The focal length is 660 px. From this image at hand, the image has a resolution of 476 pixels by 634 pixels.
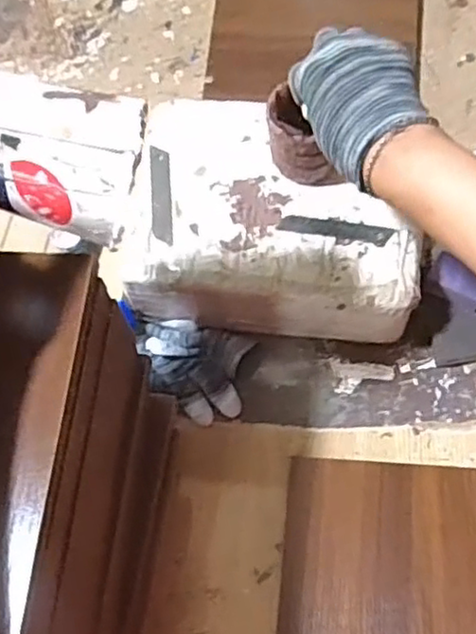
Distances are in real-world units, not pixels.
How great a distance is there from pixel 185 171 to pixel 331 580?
384 mm

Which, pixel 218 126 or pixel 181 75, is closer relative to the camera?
pixel 218 126

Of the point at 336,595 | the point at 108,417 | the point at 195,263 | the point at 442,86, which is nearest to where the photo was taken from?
the point at 108,417

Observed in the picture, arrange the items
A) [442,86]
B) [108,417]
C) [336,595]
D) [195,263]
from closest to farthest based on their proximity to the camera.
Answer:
[108,417] < [336,595] < [195,263] < [442,86]

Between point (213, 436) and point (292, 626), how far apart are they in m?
0.185

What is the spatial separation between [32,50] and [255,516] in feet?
2.001

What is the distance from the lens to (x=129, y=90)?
0.794m

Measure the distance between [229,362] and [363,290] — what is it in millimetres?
154

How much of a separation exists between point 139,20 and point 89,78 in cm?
10.6

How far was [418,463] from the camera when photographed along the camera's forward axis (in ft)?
1.887

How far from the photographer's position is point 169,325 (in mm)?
637

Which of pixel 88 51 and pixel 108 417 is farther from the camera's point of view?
pixel 88 51

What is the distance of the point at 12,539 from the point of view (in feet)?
1.087

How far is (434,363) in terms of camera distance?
0.623m

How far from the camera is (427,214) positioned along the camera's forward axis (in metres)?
0.408

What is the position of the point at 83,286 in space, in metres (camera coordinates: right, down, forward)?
(-0.091, -0.017, 0.406)

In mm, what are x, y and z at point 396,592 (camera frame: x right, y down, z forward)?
(131, 229, 512)

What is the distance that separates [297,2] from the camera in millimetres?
813

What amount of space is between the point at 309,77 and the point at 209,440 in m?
0.321

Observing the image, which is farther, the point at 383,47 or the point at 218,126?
the point at 218,126

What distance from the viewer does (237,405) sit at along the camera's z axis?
24.43 inches

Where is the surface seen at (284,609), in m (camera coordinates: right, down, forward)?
(0.038, 0.242, 0.518)

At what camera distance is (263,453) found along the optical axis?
1.973ft
